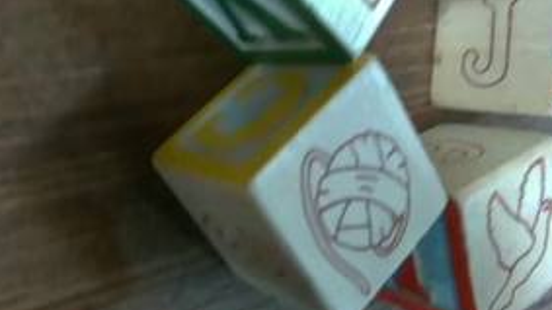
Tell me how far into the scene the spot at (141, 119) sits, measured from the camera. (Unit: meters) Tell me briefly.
Looking through the camera, the spot at (141, 119) is about 0.104 meters away.

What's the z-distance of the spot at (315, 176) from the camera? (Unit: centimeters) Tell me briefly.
The spot at (315, 176) has a depth from the camera of 8.7 centimeters.

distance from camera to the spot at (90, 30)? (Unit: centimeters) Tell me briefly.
The spot at (90, 30) lies at roughly 9.7 centimeters from the camera.

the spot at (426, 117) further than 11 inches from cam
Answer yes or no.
No

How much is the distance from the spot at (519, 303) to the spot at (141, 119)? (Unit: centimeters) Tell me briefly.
The straight-line distance between the spot at (519, 303) and the spot at (141, 119) is 7.7 centimeters.

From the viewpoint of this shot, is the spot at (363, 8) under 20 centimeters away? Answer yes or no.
Yes

